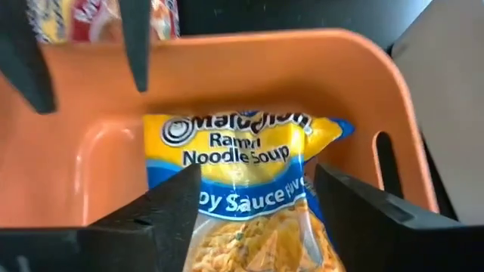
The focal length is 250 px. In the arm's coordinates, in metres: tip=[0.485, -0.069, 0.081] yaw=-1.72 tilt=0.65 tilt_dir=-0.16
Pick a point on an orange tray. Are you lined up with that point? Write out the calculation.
Orange tray: at (320, 72)
Spot straight below the gripper: (259, 182)
Gap right in the picture ≈ 0.034 m
Gap up in the picture ≈ 0.060 m
Picture right, in the arm's axes = (cos(yaw), sin(yaw)) = (cos(-1.72), sin(-1.72)) = (-0.149, -0.989)
Picture up, in the arm's axes = (-sin(yaw), cos(yaw)) = (0.989, -0.149)
Move = gap right * picture right + gap up * picture up = 0.034 * (-0.149, -0.989) + 0.060 * (0.989, -0.149) = (0.054, -0.043) m
New position = tip + move = (0.485, -0.069) + (0.054, -0.043) = (0.539, -0.112) m
Length of the move = sqrt(0.054^2 + (-0.043)^2) = 0.069 m
Lined up (within 0.02 m)? 0.069 >= 0.02, so no
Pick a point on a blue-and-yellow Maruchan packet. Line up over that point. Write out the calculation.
Blue-and-yellow Maruchan packet: at (259, 233)
Spot straight below the gripper: (259, 182)
Gap right in the picture ≈ 0.000 m
Gap up in the picture ≈ -0.025 m
Picture right, in the arm's axes = (cos(yaw), sin(yaw)) = (cos(-1.72), sin(-1.72)) = (-0.149, -0.989)
Picture up, in the arm's axes = (-sin(yaw), cos(yaw)) = (0.989, -0.149)
Move = gap right * picture right + gap up * picture up = 0.000 * (-0.149, -0.989) + (-0.025) * (0.989, -0.149) = (-0.025, 0.004) m
New position = tip + move = (0.485, -0.069) + (-0.025, 0.004) = (0.460, -0.065) m
Length of the move = sqrt((-0.025)^2 + 0.004^2) = 0.025 m
Lined up already (within 0.02 m)? 0.025 >= 0.02, so no
